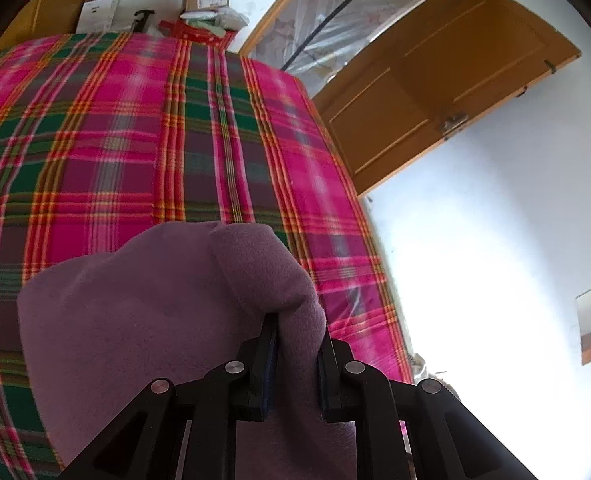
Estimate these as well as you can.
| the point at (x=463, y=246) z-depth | 1.165 m |
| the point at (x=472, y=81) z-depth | 0.808 m |
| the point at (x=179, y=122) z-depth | 0.250 m |
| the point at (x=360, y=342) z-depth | 0.271 m |
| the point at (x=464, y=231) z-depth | 1.154 m |
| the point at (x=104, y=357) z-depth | 0.105 m |
